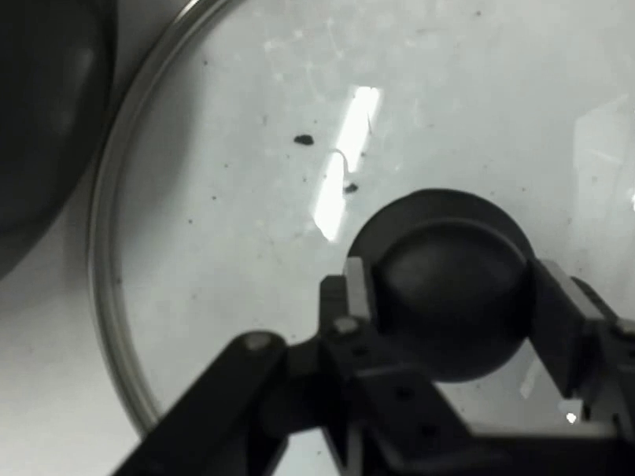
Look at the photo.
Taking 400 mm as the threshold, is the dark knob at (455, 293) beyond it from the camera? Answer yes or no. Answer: no
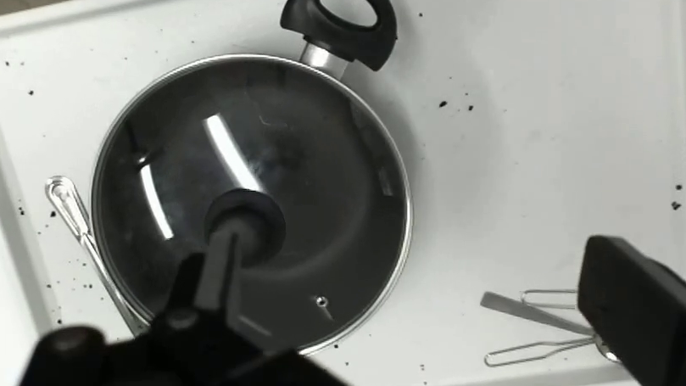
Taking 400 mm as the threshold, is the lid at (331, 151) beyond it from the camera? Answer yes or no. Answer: yes
